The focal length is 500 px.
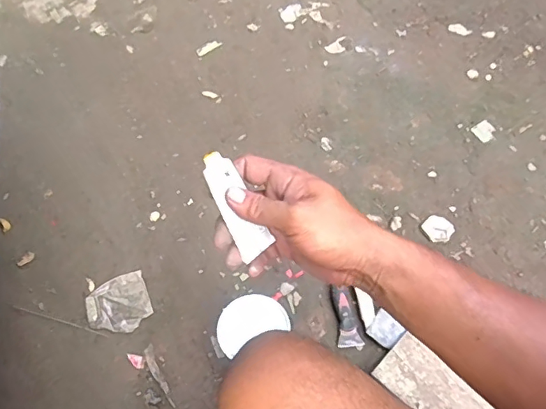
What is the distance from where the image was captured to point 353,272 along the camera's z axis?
0.408 m

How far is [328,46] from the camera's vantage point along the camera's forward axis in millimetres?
1315

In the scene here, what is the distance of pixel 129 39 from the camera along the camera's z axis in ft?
4.369

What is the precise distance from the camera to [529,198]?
1062mm

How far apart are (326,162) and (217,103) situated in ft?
1.017

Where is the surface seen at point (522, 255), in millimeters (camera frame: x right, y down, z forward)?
(484, 102, 994)

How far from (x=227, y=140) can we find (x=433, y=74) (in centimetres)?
53.2

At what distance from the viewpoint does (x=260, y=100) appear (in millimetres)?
1222

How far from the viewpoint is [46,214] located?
3.434 feet

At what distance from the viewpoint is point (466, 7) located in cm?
143.0

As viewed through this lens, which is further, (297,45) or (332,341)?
(297,45)

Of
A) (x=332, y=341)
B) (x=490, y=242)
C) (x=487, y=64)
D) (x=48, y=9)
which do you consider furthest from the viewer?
(x=48, y=9)

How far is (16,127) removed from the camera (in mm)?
1158

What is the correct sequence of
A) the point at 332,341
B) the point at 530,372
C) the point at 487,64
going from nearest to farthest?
the point at 530,372
the point at 332,341
the point at 487,64

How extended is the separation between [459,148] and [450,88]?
0.605 ft

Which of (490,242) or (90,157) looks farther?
(90,157)

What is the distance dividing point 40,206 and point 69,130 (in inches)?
7.89

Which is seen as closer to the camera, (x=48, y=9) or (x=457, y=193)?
(x=457, y=193)

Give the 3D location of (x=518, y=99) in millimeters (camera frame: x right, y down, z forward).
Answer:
(572, -240, 1221)

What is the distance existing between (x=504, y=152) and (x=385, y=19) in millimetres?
493

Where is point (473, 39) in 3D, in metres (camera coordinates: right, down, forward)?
(0.508, -0.415, 1.337)

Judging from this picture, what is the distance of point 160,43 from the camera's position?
4.350 feet

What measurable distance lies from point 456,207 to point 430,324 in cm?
70.4
